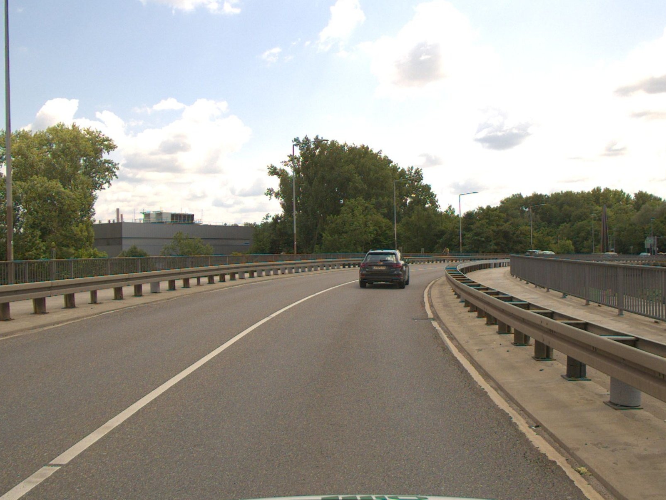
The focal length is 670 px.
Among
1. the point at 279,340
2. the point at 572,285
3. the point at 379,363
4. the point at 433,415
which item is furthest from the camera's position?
the point at 572,285

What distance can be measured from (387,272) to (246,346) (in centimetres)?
1490

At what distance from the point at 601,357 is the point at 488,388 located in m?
1.68

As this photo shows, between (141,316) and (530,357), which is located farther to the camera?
(141,316)

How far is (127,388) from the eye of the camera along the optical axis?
7174mm

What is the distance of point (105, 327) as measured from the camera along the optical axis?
42.3ft

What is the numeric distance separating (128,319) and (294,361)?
643 centimetres

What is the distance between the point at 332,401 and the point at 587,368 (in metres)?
2.88

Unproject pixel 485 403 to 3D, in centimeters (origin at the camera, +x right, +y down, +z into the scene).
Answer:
(155, 147, 679)

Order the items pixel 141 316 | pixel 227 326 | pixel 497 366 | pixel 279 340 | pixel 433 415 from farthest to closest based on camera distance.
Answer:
pixel 141 316, pixel 227 326, pixel 279 340, pixel 497 366, pixel 433 415

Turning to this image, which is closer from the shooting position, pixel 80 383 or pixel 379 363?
pixel 80 383

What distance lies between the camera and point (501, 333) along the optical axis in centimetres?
1125

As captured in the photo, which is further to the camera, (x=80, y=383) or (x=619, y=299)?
(x=619, y=299)

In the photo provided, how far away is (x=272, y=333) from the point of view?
39.6 feet

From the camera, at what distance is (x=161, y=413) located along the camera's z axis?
614 centimetres

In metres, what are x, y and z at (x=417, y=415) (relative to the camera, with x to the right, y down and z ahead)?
(0.80, 1.49, 6.37)

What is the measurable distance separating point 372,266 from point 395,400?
18149 millimetres

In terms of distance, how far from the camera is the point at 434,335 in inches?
479

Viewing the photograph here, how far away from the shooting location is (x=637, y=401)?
6.05 metres

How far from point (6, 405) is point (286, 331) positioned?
6.49m

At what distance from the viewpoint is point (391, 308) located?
695 inches

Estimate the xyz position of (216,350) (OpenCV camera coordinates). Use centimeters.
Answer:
(-172, 141, 999)

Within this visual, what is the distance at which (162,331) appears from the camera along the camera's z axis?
1225 cm
